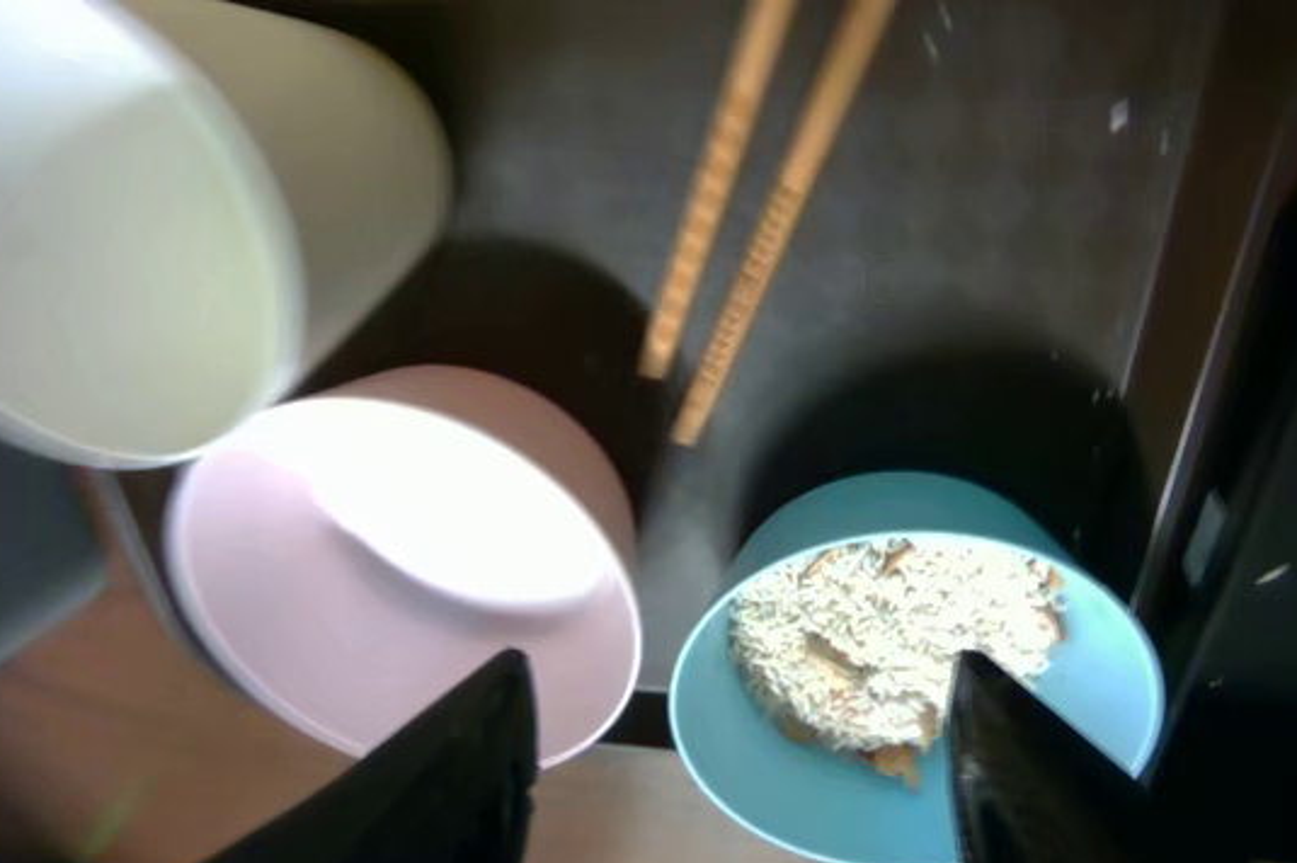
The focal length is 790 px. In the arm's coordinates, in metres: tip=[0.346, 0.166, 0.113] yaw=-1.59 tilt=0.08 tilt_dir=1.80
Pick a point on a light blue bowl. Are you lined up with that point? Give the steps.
Light blue bowl: pixel (818, 803)
Spot straight below the gripper: (771, 366)
Error right in the image ≈ 0.017 m
Error up in the image ≈ -0.119 m
Image right, in the arm's axes = (cos(yaw), sin(yaw)) = (cos(-1.59), sin(-1.59)) = (-0.019, -1.000)
Image up, in the arm's axes = (-sin(yaw), cos(yaw)) = (1.000, -0.019)
Move = error right · image right + error up · image up = 0.017 · (-0.019, -1.000) + (-0.119) · (1.000, -0.019) = (-0.119, -0.015) m
Goal = tip + move = (0.346, 0.166) + (-0.119, -0.015) = (0.227, 0.151) m
Distance to move = √((-0.119)² + (-0.015)²) = 0.120 m
Lined up (within 0.02 m)? 0.120 ≥ 0.02, so no
